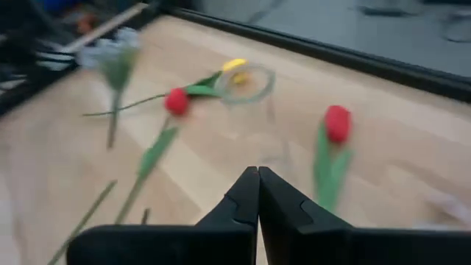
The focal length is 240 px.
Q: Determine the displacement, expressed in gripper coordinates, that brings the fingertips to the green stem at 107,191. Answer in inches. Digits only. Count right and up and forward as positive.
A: [-7.4, -5.2, 7.2]
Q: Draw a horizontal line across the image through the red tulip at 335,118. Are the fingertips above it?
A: no
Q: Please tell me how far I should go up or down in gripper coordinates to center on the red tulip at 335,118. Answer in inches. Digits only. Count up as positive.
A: -1.0
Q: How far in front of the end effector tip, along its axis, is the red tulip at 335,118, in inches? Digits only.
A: 6.6
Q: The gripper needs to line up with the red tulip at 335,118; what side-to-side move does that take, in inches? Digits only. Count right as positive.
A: 4.2
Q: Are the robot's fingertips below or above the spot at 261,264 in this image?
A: above
